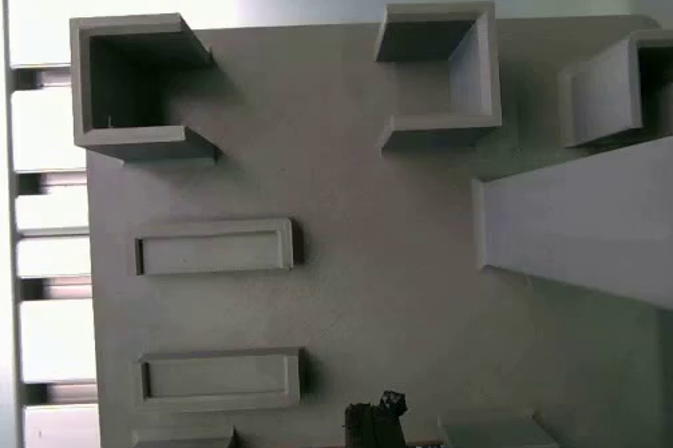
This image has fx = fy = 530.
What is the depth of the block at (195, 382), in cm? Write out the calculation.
Real span ≈ 5.6 cm
Edge pixels: (135, 385), (300, 377)
Span in pixels = sqrt((300 - 135)^2 + (385 - 377)^2) = 165 px
Distance = focal length * real span / span in pixels = 530 * 5.6 / 165 = 18.0 cm
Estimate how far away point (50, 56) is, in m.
0.199
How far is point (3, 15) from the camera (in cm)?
19.9
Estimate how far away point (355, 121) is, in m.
0.194
